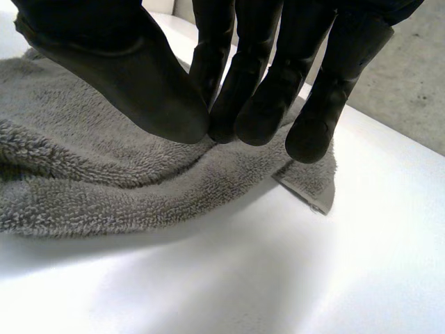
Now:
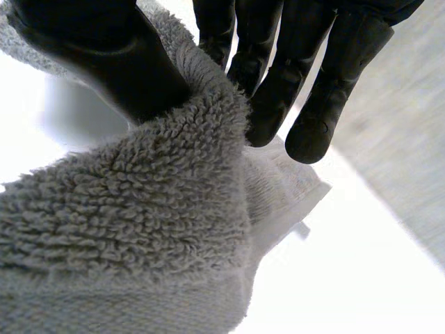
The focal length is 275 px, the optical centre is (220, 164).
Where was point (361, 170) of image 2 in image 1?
[435, 144]
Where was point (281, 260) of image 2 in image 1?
[416, 228]
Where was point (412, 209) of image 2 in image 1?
out of view
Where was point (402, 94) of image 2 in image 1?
out of view
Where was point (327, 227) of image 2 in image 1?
[436, 197]
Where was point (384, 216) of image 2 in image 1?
out of view
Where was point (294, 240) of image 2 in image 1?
[415, 210]
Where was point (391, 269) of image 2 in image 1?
out of view
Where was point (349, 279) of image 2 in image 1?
out of view
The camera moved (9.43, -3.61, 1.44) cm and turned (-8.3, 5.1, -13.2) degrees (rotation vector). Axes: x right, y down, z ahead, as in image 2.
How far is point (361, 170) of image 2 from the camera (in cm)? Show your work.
Same point in image 1: (435, 144)
Lens distortion: small
Without the rotation = (435, 144) rotated by (8.3, -5.1, 13.2) degrees = (403, 151)
Disparity in x = 403 - 361 = 42 px
Pixels from centre = 403 - 220 = 183 px
Depth = (focal length * move right - pixels from centre * move ahead) / disparity = (275 * 9.43 - 183 * 1.44) / 42 = (2593.25 - 263.52) / 42 = 2329.73 / 42 = 55.5 cm
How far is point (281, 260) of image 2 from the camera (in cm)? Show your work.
Same point in image 1: (416, 228)
Lens distortion: small
Without the rotation = (416, 228) rotated by (8.3, -5.1, 13.2) degrees = (363, 222)
Disparity in x = 363 - 281 = 82 px
Pixels from centre = 363 - 220 = 143 px
Depth = (focal length * move right - pixels from centre * move ahead) / disparity = (275 * 9.43 - 143 * 1.44) / 82 = (2593.25 - 205.92) / 82 = 2387.33 / 82 = 29.1 cm
